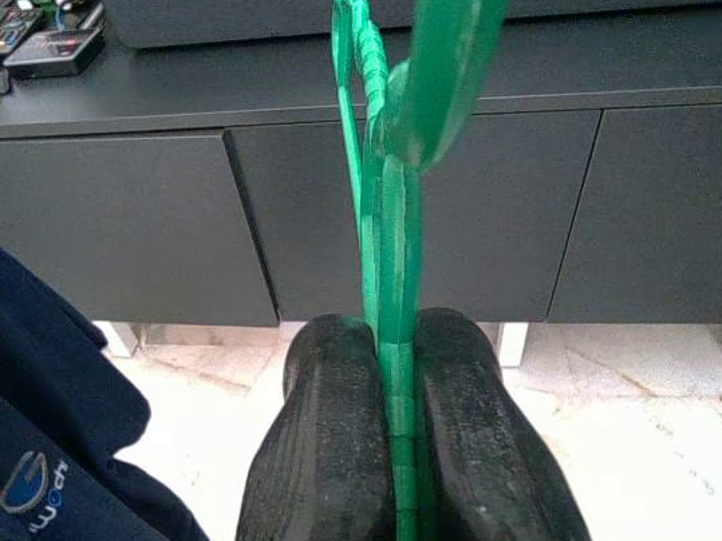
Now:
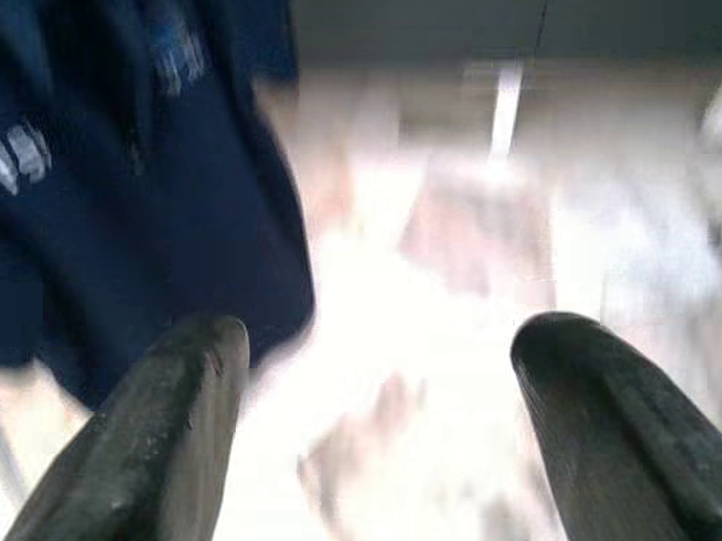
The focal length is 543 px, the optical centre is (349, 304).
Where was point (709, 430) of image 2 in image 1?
on the gripper
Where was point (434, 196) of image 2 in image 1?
hidden
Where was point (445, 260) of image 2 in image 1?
hidden
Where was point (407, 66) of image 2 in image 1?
hidden
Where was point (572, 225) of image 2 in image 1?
[608, 463]
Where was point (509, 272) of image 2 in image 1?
hidden
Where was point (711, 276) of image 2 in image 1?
out of view
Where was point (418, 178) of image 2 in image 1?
hidden
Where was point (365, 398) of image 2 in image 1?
out of view
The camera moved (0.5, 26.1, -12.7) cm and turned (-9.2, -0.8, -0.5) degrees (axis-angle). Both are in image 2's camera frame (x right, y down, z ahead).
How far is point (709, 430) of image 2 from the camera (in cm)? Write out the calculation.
Match in image 1: it moves with the camera, so can't triangulate
Depth by eye ≈ 6.2 cm
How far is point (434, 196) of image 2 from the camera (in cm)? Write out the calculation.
Match in image 1: hidden, so can't triangulate
Depth by eye ≈ 106.7 cm
